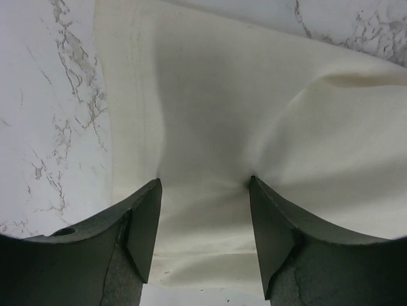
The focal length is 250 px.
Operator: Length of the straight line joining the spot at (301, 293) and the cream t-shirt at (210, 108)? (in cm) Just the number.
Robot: 9.2
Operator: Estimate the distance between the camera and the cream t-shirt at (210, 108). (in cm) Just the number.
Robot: 13.2
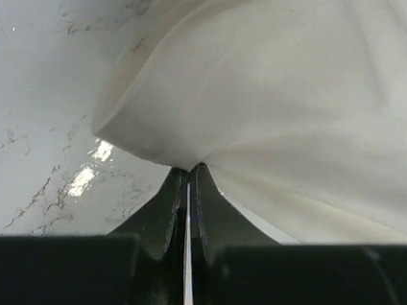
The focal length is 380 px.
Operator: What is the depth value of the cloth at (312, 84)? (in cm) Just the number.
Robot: 18.0
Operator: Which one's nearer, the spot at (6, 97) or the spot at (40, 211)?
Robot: spot at (6, 97)
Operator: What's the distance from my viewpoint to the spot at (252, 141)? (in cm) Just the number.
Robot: 17.4
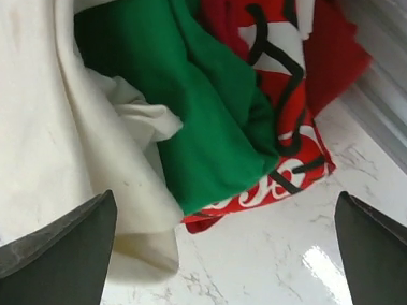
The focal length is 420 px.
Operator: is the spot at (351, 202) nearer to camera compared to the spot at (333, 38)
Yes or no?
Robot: Yes
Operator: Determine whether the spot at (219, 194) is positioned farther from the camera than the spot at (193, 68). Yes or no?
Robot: Yes
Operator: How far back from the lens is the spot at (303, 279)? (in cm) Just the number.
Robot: 34.0
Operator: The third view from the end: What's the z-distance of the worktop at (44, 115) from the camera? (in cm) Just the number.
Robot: 15.3
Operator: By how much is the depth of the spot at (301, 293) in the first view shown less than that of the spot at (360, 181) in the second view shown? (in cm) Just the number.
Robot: 15.0
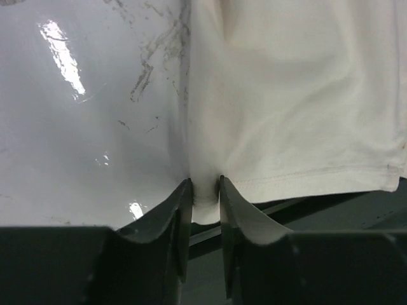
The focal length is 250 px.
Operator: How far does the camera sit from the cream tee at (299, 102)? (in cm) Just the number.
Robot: 14.1
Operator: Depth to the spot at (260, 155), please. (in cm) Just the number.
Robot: 15.0
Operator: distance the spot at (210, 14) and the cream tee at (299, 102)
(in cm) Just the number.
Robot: 6.8
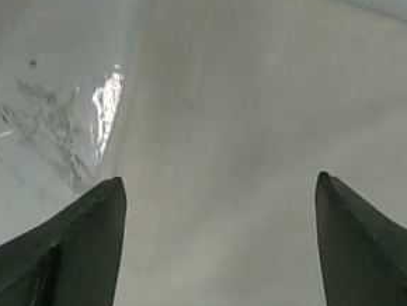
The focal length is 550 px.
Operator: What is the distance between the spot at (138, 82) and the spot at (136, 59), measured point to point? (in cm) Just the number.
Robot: 0.8
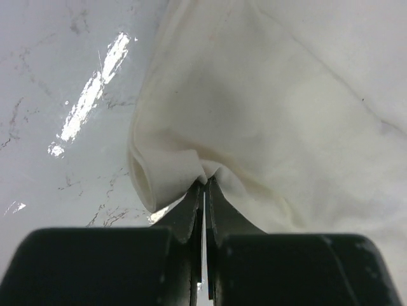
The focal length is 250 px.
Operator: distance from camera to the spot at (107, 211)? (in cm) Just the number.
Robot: 15.6
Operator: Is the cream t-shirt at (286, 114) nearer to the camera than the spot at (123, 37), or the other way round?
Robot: spot at (123, 37)
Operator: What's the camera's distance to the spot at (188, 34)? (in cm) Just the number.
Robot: 13.1
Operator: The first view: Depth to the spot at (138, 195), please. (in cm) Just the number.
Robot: 11.4
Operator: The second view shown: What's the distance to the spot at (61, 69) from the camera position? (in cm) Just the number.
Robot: 15.0
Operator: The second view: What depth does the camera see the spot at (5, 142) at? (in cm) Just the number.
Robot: 15.7
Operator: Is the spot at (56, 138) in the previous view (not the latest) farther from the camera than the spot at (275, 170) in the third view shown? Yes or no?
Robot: No
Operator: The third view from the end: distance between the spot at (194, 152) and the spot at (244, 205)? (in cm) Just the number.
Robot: 4.8
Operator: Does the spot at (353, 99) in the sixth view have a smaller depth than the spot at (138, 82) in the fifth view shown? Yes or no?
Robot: Yes
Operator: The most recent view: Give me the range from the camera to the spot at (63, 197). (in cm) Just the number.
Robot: 14.8
